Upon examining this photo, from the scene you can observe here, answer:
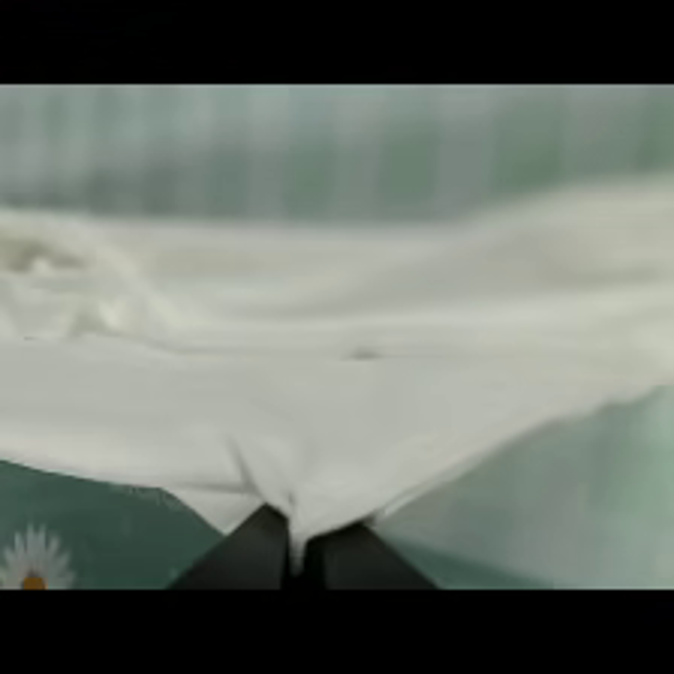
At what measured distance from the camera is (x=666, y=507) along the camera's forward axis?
1.193ft

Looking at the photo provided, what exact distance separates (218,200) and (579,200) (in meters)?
0.269

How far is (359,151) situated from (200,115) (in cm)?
15.5

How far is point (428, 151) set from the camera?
17.01 inches

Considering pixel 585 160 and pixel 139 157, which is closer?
pixel 585 160

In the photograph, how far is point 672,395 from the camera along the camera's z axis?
1.204ft

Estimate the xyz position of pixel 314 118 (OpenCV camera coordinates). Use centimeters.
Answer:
(1.5, -17.8, 47.9)

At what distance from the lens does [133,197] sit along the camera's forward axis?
594 mm

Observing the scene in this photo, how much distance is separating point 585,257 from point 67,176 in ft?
1.548

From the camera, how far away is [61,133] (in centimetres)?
65.8

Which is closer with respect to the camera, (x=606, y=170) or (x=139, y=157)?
(x=606, y=170)

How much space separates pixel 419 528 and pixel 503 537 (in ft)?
0.177

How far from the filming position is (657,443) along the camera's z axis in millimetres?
367

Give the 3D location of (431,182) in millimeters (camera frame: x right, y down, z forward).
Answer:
(87, -121, 433)

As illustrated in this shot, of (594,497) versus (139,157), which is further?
(139,157)

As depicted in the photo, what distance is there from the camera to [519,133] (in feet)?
1.302

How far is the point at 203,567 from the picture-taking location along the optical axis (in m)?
0.139

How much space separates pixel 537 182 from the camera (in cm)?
39.5

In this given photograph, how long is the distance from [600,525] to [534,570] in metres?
0.046

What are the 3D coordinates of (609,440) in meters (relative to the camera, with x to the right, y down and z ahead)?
(0.175, 0.036, 0.381)

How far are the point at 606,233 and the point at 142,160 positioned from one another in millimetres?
378
